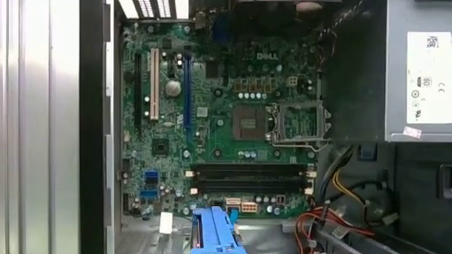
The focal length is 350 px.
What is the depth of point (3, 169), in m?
0.455
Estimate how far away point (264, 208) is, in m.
0.441
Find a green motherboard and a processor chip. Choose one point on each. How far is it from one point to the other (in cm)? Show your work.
Green motherboard: at (222, 129), depth ≈ 43.7 cm
Processor chip: at (249, 119), depth ≈ 43.5 cm
Difference in the image plane ≈ 3.6 cm
Depth difference = 43.7 − 43.5 = 0.2 cm
Straight-line distance = √(difference in the image plane² + depth difference²) = √(3.6² + 0.2²) = 3.6 cm
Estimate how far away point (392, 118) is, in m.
0.298
